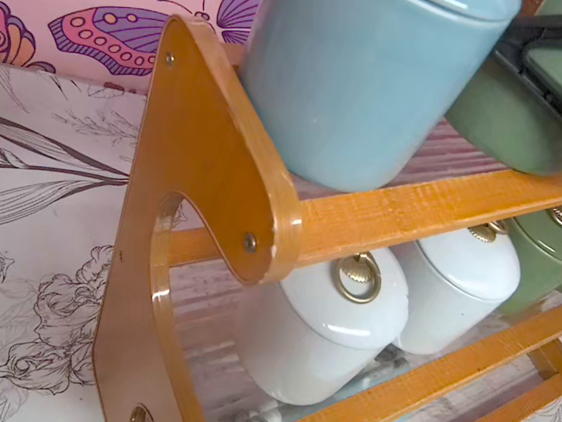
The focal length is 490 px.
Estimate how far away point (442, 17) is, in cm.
13.3
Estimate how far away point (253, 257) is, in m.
0.158
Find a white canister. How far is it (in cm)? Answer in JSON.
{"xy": [318, 321], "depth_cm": 22.4}
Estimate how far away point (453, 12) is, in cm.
13.3
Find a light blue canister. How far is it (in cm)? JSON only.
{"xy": [391, 3], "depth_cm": 13.2}
